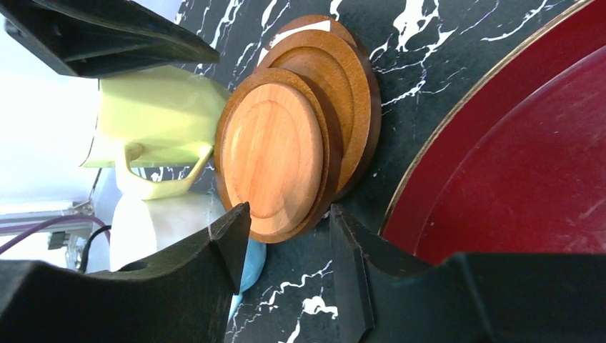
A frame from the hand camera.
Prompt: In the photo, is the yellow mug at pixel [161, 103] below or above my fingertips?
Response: above

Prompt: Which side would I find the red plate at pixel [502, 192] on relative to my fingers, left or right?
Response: right

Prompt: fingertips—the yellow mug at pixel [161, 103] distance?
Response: 11.6 centimeters

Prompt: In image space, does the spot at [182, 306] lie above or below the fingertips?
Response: below

